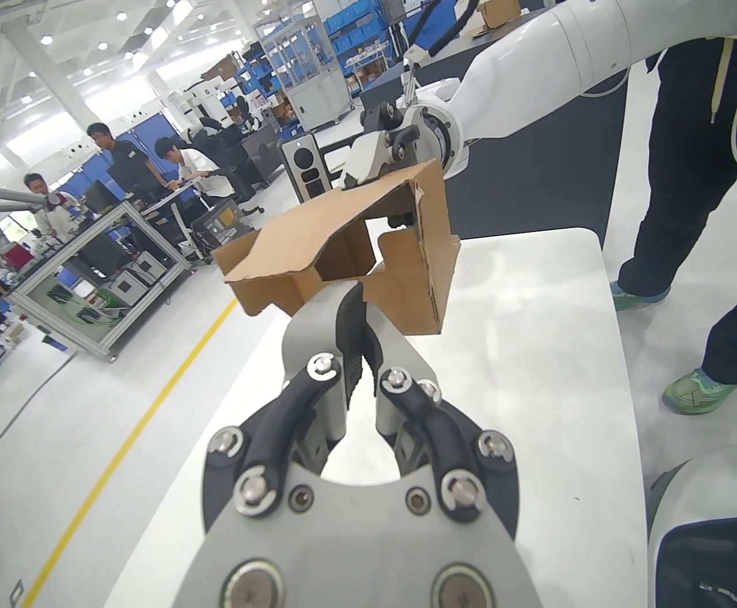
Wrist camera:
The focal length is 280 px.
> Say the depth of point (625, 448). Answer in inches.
Looks like 9.5in.
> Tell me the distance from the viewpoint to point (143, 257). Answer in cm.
Close to 258.8cm.
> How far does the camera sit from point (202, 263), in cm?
The depth is 298.3cm.
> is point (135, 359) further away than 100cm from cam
Yes.
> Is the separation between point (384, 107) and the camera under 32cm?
Yes.
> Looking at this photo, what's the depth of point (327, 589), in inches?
About 1.8in.
